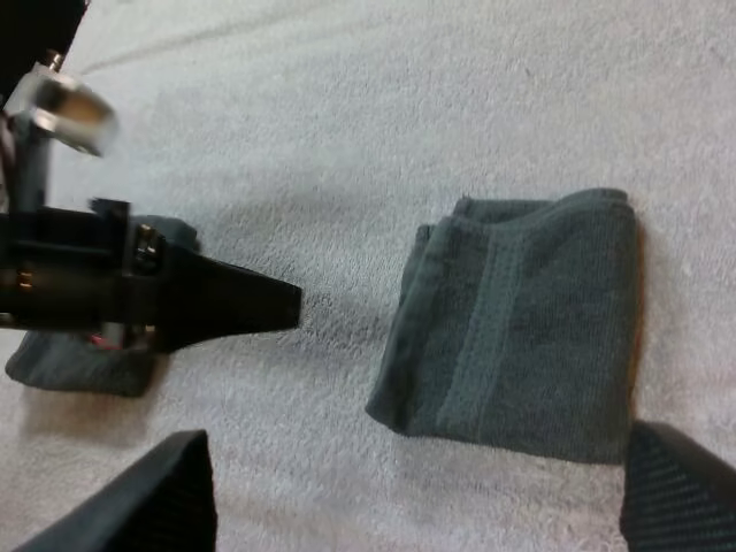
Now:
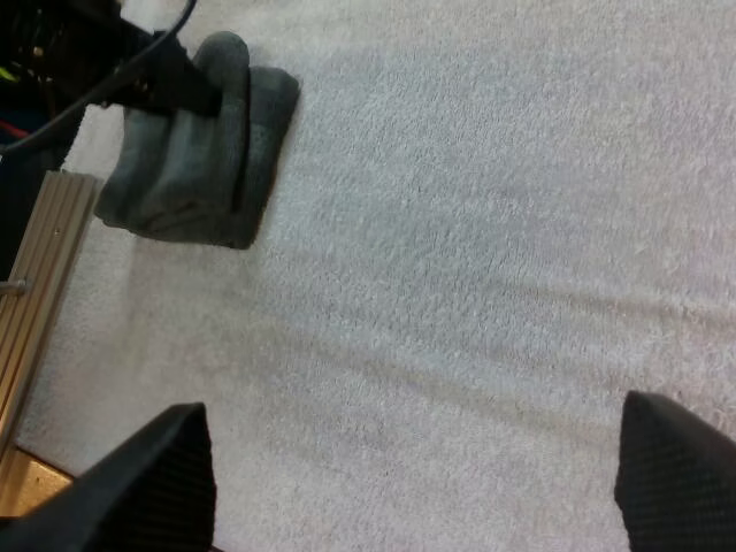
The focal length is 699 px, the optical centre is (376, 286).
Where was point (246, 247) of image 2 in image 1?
[141, 395]
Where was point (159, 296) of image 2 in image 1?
[47, 450]
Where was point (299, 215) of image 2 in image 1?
[197, 361]
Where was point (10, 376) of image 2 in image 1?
out of view
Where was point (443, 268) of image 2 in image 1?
[341, 410]
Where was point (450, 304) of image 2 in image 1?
[349, 446]
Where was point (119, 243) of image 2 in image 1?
[5, 395]
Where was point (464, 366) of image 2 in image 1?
[365, 510]
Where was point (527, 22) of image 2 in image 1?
[408, 180]
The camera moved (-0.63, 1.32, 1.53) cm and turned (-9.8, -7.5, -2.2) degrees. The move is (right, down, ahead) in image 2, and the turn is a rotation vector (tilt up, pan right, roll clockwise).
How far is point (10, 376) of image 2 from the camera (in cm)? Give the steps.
Match in image 1: out of view, so can't triangulate
Depth by eye: about 64.1 cm
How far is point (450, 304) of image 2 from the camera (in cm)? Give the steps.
Match in image 1: (349, 446)
Lens distortion: small
Corrected for the turn = (349, 446) rotated by (9.8, 7.5, 2.2) degrees = (437, 325)
Parallax in y = 325 - 304 = 21 px
Pixels from centre = 325 - 286 = 39 px
Depth = (focal length * move down - pixels from centre * move ahead) / parallax = (699 * 1.32 - 39 * 1.53) / 21 = (922.68 - 59.67) / 21 = 863.01 / 21 = 41.1 cm
